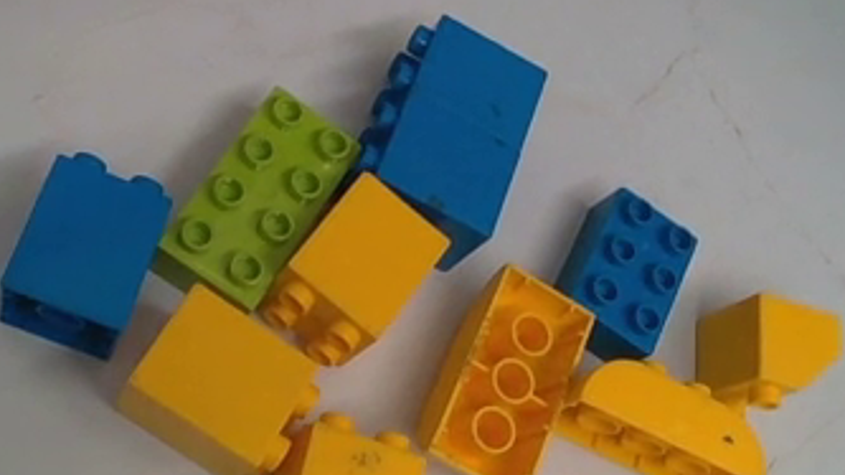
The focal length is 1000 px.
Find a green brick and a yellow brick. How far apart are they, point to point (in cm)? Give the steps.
Green brick: pixel (249, 219), depth ~ 27.7 cm
Yellow brick: pixel (222, 387), depth ~ 24.7 cm
Gap across the image ~ 4.3 cm
Depth gap = 27.7 - 24.7 = 3.0 cm
Distance = sqrt(gap across the image**2 + depth gap**2) = sqrt(4.3**2 + 3.0**2) = 5.2 cm
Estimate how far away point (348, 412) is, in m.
0.288
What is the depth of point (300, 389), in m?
0.252
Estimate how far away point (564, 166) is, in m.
0.341
